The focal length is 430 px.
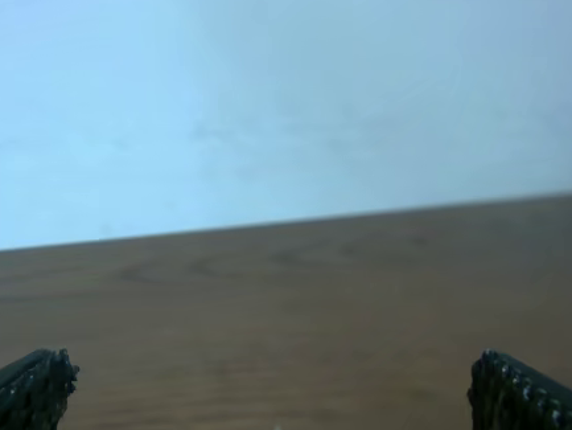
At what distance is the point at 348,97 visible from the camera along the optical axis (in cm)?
61.4

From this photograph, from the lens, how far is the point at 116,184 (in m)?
0.56

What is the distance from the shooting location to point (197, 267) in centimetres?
52.5

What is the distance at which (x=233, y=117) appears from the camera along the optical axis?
0.58 metres

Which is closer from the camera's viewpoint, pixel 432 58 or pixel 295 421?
pixel 295 421

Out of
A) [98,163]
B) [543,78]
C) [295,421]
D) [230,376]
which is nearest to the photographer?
[295,421]

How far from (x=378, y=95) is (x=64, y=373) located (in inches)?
23.57

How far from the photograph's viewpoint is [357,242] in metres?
0.59

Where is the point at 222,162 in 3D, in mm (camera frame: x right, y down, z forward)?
(-89, -73, 595)

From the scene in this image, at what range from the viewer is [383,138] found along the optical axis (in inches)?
25.88

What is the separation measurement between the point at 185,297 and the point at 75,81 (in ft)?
0.94

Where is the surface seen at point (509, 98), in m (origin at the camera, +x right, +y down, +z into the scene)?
(0.354, -0.185, 0.694)

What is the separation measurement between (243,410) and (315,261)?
244 mm

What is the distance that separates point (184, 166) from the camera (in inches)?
22.89

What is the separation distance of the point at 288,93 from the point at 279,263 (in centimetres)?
23.1

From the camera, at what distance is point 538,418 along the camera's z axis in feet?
0.25

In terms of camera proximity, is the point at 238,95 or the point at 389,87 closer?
the point at 238,95

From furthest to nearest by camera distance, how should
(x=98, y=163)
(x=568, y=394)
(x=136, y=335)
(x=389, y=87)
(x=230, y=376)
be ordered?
(x=389, y=87) → (x=98, y=163) → (x=136, y=335) → (x=230, y=376) → (x=568, y=394)

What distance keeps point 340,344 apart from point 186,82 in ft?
1.19

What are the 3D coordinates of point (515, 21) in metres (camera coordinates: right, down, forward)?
(0.337, -0.284, 0.643)

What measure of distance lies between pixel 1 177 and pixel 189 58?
0.900ft

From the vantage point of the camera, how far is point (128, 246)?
56.8cm
